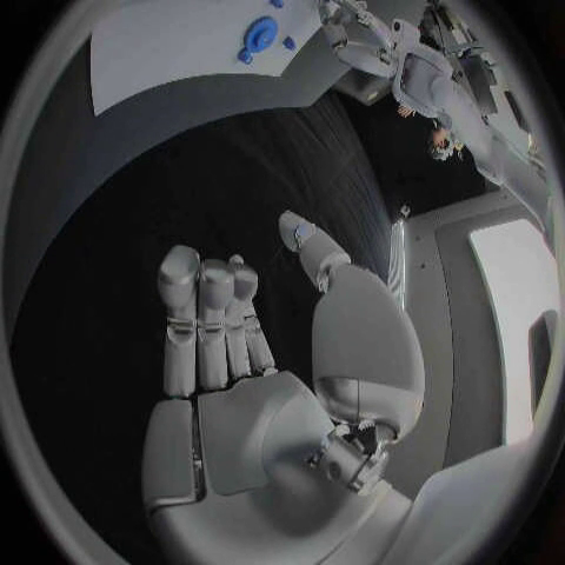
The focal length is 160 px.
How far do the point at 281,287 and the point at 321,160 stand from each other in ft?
3.154

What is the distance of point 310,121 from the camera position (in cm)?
108.5

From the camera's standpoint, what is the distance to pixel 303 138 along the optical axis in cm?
98.8

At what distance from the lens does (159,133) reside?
19.1 centimetres

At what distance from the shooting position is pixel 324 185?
1094 mm

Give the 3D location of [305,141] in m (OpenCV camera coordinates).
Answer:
(0.206, -0.837, 1.003)

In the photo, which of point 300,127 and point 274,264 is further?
point 300,127

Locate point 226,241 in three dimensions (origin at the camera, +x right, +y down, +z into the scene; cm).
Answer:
(-19.5, -12.2, 58.0)

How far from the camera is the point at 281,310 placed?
2.329ft

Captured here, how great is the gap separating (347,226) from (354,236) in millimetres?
146

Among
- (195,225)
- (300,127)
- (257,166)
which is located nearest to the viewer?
(195,225)

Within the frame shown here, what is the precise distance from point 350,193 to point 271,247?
120.0cm

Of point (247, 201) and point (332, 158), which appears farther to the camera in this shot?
point (332, 158)

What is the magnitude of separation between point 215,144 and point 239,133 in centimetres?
15.7

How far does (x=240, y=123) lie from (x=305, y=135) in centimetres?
58.6

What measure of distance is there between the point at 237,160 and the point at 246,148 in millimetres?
96

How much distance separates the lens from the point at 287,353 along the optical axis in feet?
2.315

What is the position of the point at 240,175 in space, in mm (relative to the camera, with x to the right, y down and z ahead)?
(-167, -381, 644)

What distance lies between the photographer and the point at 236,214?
615 mm

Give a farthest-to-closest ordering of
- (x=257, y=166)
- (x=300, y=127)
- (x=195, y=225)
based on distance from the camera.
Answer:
(x=300, y=127) > (x=257, y=166) > (x=195, y=225)

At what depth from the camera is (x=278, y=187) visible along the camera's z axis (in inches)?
30.90

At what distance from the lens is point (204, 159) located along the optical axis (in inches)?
20.93

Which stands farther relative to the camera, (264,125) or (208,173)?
(264,125)
